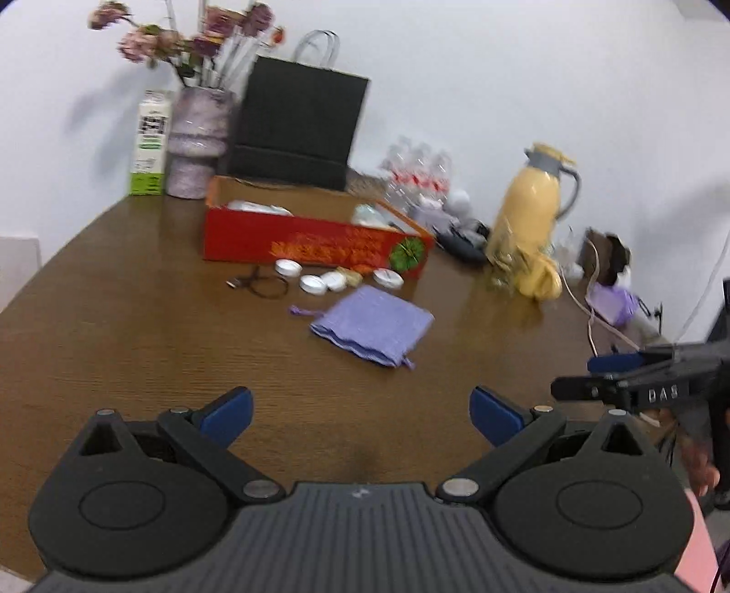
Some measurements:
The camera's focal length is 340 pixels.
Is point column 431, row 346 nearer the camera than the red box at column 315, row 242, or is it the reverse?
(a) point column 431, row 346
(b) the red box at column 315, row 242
(a)
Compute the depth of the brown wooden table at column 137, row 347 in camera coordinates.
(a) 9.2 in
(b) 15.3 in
(a)
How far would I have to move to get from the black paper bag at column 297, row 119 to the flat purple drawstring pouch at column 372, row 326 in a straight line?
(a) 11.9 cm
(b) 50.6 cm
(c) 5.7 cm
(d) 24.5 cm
(b)
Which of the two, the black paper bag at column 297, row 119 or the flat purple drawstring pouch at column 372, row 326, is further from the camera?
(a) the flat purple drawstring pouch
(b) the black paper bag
(b)
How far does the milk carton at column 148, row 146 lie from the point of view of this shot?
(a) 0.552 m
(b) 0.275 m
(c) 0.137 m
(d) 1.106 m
(a)
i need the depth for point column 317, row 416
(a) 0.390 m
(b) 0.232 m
(b)
